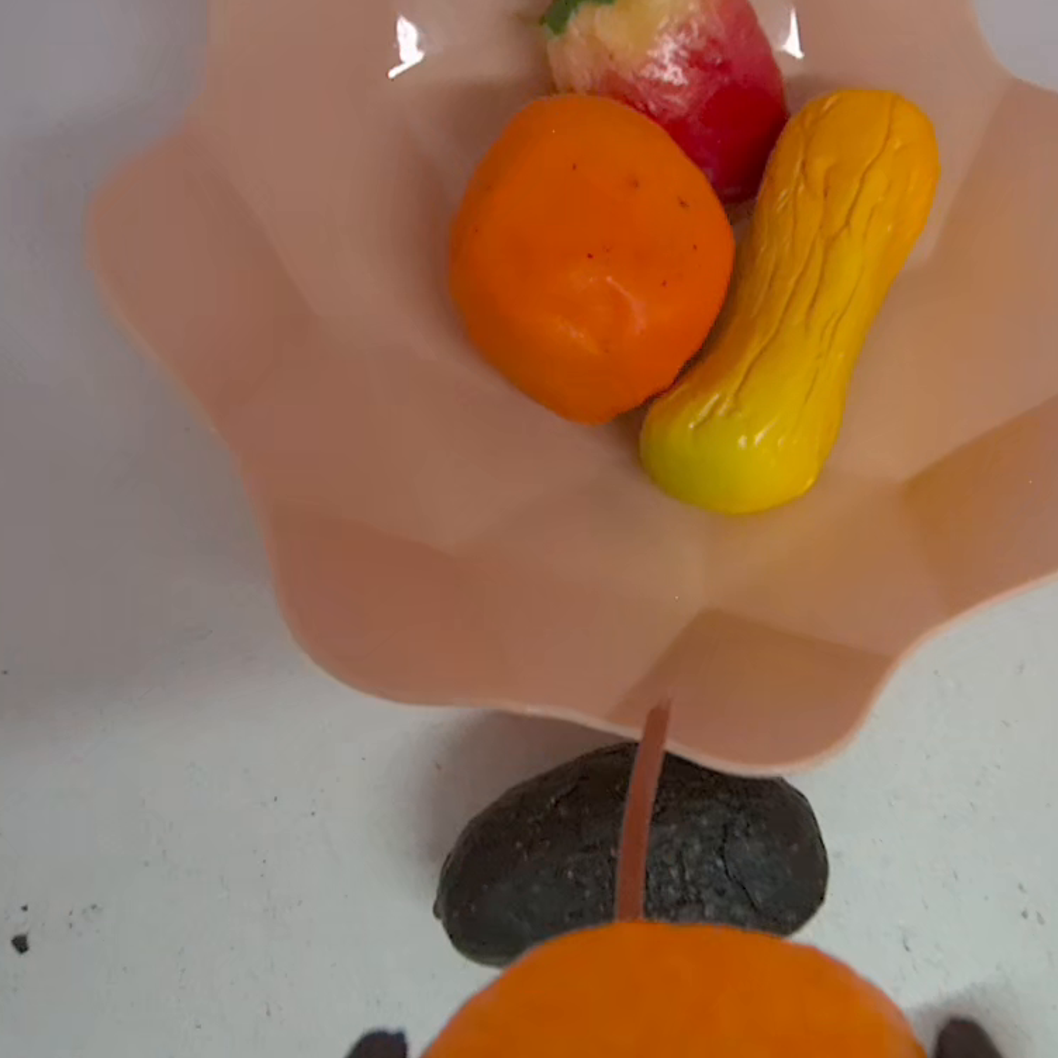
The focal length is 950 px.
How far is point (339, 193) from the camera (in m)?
0.25
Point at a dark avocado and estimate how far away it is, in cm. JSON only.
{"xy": [716, 857], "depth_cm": 21.8}
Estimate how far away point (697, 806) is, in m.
0.22
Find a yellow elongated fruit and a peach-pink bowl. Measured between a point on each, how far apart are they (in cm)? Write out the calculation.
Yellow elongated fruit: at (791, 315), depth ≈ 24.0 cm
Peach-pink bowl: at (308, 389), depth ≈ 23.3 cm
Offset across the image ≈ 12.2 cm
Depth offset = 24.0 - 23.3 = 0.7 cm
Straight-line distance = √(offset across the image² + depth offset²) = √(12.2² + 0.7²) = 12.2 cm
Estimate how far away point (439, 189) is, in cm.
27.3
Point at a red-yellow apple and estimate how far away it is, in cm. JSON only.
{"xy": [674, 51], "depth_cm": 24.6}
